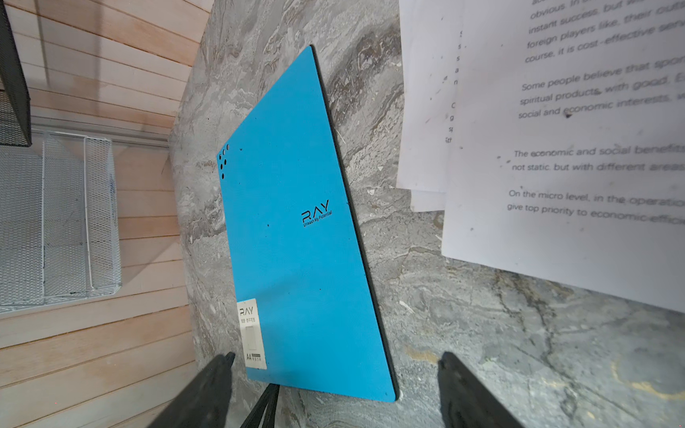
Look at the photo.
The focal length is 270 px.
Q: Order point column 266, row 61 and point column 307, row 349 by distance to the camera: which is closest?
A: The nearer one is point column 307, row 349.
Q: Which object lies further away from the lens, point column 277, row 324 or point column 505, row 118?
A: Point column 277, row 324 lies farther out.
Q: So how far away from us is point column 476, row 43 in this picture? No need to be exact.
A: Estimated at 158 millimetres.
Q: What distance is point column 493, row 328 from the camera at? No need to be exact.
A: 157 millimetres or so.
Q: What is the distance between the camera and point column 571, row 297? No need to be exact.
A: Depth: 133 millimetres.
